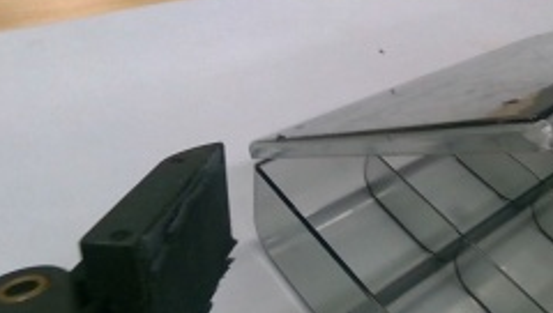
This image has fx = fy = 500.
**Say the depth of the tray at pixel column 443, row 295.**
Depth: 20 cm.

**Say the depth of point column 496, row 26.**
Depth: 37 cm.

**Say the depth of point column 250, row 120.**
Depth: 27 cm.

**Say the depth of point column 100, row 77.**
Depth: 29 cm.

**Say the depth of point column 404, row 180.**
Depth: 24 cm.

